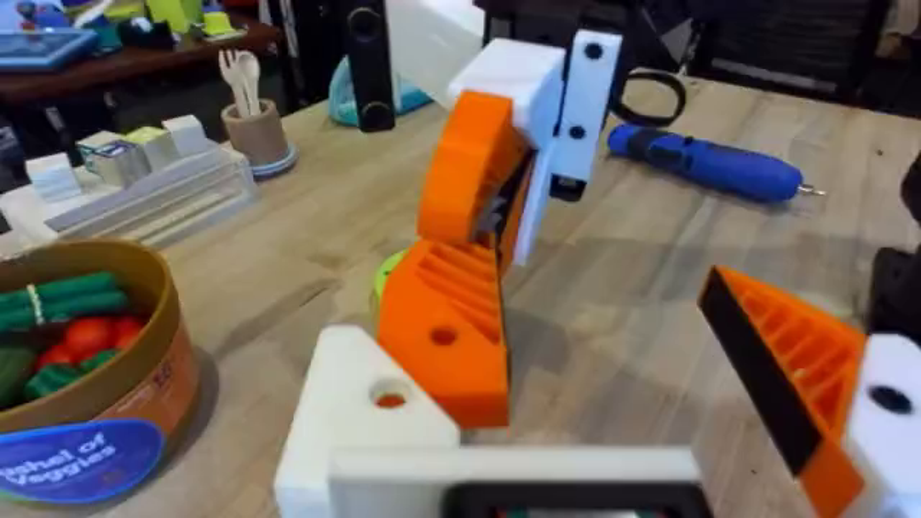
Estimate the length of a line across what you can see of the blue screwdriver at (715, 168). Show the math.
Actual size ≈ 4.4 cm
Edges: (710, 188), (722, 146)
Apparent size = √((722 - 710)² + (188 - 146)²) = 44 px
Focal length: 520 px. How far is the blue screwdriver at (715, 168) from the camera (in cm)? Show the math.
Distance from the camera = focal length × actual size / apparent size = 520 × 4.4 / 44 = 52.0 cm
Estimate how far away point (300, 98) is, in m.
2.795
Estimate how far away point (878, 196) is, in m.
0.562
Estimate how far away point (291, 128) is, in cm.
69.4
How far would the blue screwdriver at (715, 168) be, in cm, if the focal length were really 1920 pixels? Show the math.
Distance from the camera = focal length × actual size / apparent size = 1920 × 4.4 / 44 = 192.0 cm
